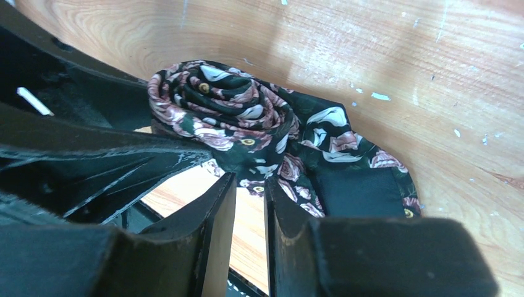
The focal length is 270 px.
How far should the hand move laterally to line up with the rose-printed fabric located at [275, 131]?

Right: 0.6 in

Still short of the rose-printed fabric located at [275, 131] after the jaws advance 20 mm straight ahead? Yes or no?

No

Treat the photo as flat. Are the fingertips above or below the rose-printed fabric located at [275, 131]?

Below

